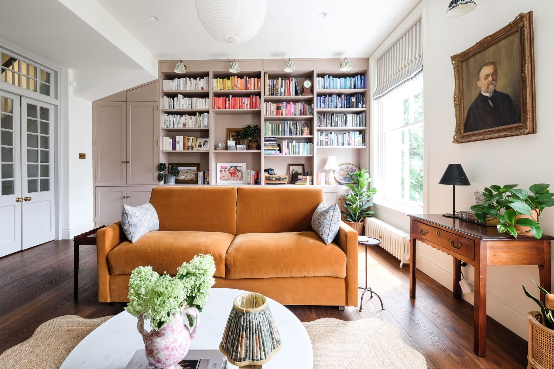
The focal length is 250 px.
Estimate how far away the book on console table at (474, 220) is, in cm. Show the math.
Opposite edges: (458, 213), (497, 224)
Physical size: about 28.9 cm
Size in pixels = sqrt((497 - 458)^2 + (224 - 213)^2) = 41 px
Depth = focal length * physical size / size in pixels = 250 * 28.9 / 41 = 176.2 cm
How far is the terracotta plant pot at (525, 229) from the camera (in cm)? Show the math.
Opposite edges: (531, 210), (531, 236)
Physical size: about 14.9 cm
Size in pixels = 236 - 210 = 26 px
Depth = focal length * physical size / size in pixels = 250 * 14.9 / 26 = 143.3 cm
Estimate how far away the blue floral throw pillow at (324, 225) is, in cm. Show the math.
Opposite edges: (325, 203), (325, 244)
Physical size: about 32.5 cm
Size in pixels = 244 - 203 = 41 px
Depth = focal length * physical size / size in pixels = 250 * 32.5 / 41 = 198.2 cm
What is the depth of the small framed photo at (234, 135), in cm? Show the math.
Opposite edges: (225, 129), (243, 129)
Physical size: about 31.1 cm
Size in pixels = 243 - 225 = 18 px
Depth = focal length * physical size / size in pixels = 250 * 31.1 / 18 = 431.9 cm
